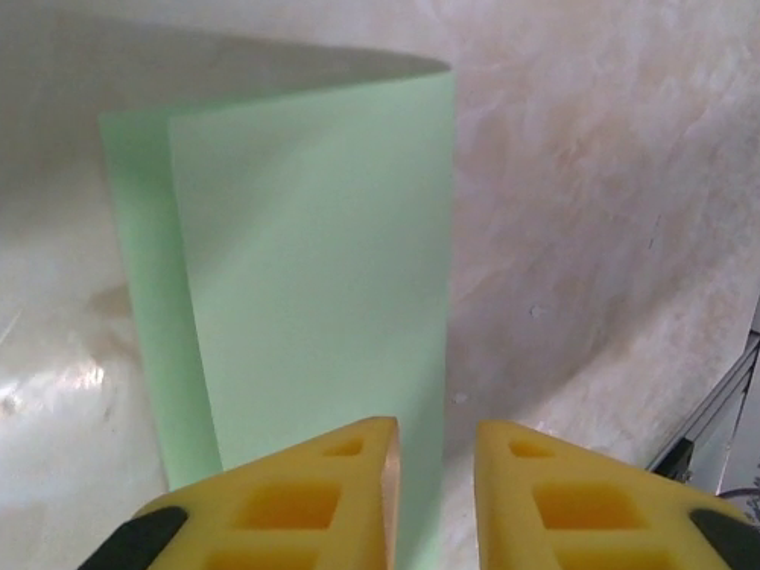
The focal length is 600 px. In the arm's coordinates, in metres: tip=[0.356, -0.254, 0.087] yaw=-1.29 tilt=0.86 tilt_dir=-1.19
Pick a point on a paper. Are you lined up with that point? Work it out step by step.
Paper: at (285, 218)
Going straight down, the gripper lands at: (204, 302)
Offset right in the image: about 0.024 m
Offset up in the image: about 0.015 m
Image right, in the arm's axes = (cos(yaw), sin(yaw)) = (cos(-1.29), sin(-1.29)) = (0.277, -0.961)
Image up, in the arm's axes = (-sin(yaw), cos(yaw)) = (0.961, 0.277)
Move = offset right * image right + offset up * image up = 0.024 * (0.277, -0.961) + 0.015 * (0.961, 0.277) = (0.021, -0.019) m
Goal = tip + move = (0.356, -0.254) + (0.021, -0.019) = (0.377, -0.273) m
Length of the move = sqrt(0.021^2 + (-0.019)^2) = 0.028 m
Lined up (within 0.02 m)? 0.028 >= 0.02, so no
